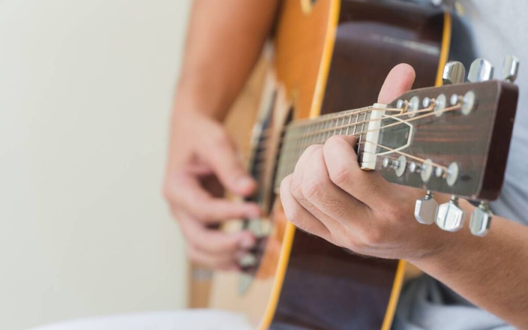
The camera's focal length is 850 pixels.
Which is closest to the camera between the guitar neck at [320, 135] and the guitar headstock at [448, 143]? Answer in a sentence.
Answer:
I'd say the guitar headstock.
Could a parallel gripper set to 0.03 m close around the tuning peg at [450, 215]?
Answer:
yes
Find the real distance, not the image one, between the tuning peg at [450, 215] and the guitar neck at [320, 135]. (Unit: metres) Tell me briefly.
Answer:
~0.216 m
